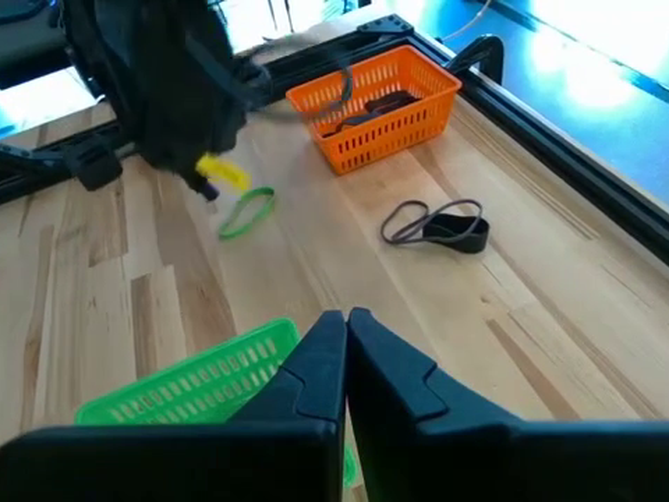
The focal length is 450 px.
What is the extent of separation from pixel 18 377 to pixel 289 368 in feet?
1.35

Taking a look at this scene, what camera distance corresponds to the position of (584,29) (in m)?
2.21

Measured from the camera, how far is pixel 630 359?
0.30m

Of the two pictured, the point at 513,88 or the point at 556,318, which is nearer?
the point at 556,318

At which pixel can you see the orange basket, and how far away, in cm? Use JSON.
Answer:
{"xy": [378, 102], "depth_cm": 52.8}

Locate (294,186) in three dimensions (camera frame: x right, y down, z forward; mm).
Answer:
(-43, -68, 476)

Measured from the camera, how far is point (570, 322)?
1.078 feet

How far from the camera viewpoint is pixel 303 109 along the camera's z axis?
1.659ft

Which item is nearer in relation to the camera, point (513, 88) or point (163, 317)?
point (163, 317)

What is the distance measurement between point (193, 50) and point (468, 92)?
1.167 feet

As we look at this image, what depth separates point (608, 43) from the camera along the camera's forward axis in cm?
210.4

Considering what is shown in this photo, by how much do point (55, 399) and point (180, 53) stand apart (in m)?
0.29

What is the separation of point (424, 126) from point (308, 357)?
1.402 feet

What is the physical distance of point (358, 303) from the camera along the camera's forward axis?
36.8 cm

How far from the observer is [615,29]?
2.16 meters

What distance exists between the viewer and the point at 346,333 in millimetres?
88

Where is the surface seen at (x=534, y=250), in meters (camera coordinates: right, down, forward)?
(0.160, -0.001, 0.373)

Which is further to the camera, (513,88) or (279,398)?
(513,88)
